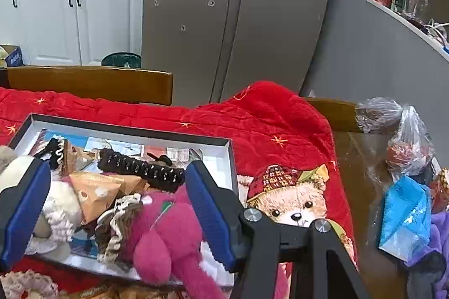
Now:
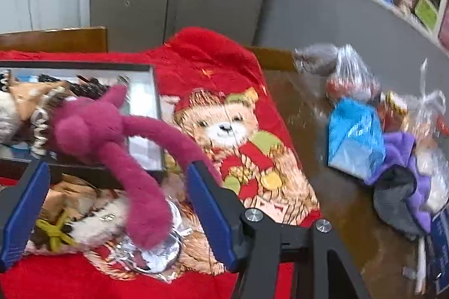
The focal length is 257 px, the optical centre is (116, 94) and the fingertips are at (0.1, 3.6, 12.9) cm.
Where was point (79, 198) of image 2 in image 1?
out of view
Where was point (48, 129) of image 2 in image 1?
[121, 248]
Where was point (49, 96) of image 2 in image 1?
[123, 209]
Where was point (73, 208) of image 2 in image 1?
out of view
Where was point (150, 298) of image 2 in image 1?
out of view
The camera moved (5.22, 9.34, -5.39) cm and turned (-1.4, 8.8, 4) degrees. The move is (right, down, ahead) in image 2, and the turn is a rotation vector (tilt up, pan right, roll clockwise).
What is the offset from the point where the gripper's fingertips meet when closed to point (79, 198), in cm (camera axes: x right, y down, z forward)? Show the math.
Match in image 1: out of view, so can't triangulate
Estimated depth ≈ 23.3 cm
Right of the camera ≈ -3.6 cm
Down from the camera ≈ 10.2 cm
Offset = (right, down, depth) - fingertips = (-3.6, 10.2, 23.3) - (0.1, 3.6, 12.9) = (-3.7, 6.6, 10.4) cm
Between the fingers? no
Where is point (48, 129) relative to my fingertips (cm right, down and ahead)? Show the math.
Match in image 1: (121, 248)
Lens distortion: too large to triangulate
Estimated depth ≈ 24.9 cm
Right of the camera ≈ -6.8 cm
Down from the camera ≈ 3.6 cm
Offset = (right, down, depth) - fingertips = (-6.8, 3.6, 24.9) - (0.1, 3.6, 12.9) = (-6.9, 0.0, 12.0) cm
Between the fingers? no
